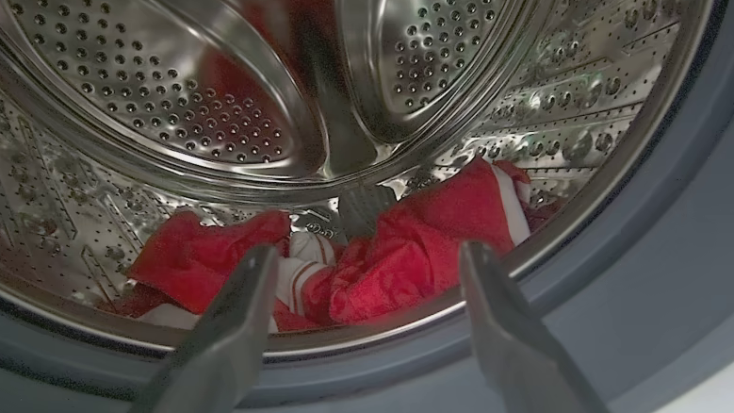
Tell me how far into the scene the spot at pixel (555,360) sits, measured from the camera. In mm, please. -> about 71 millimetres
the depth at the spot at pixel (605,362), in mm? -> about 193 millimetres
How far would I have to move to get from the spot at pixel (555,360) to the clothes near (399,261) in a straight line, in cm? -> about 24.6 centimetres
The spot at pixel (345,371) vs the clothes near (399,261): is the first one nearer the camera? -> yes
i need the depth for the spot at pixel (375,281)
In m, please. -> about 0.308 metres
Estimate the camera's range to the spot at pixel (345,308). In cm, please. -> about 29.8 centimetres
